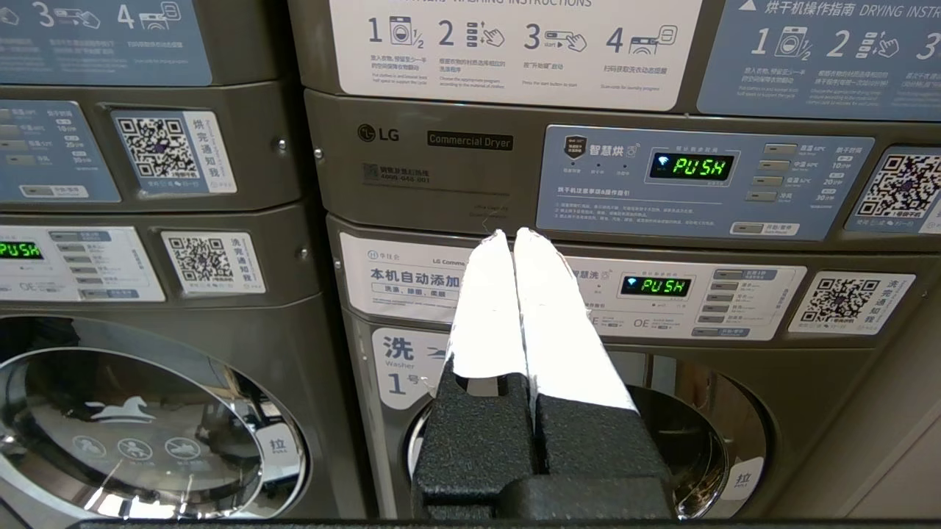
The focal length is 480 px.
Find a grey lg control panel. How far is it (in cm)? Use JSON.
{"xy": [589, 177], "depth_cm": 43.0}
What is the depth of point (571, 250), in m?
0.479
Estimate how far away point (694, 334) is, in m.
0.532
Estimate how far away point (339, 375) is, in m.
0.699
